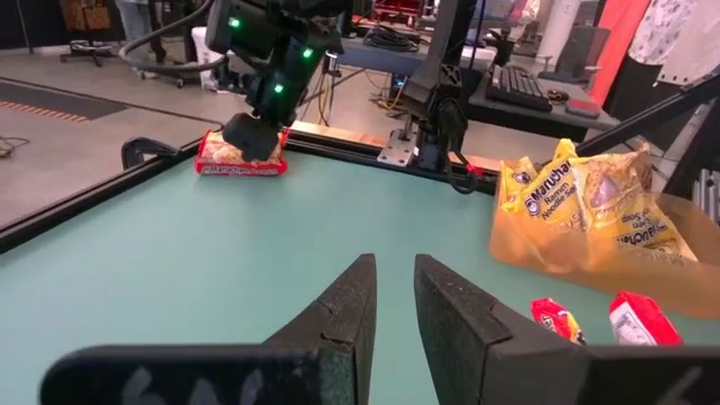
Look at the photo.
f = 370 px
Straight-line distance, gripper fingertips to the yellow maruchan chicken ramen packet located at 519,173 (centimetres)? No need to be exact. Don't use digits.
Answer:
Forty-one centimetres.
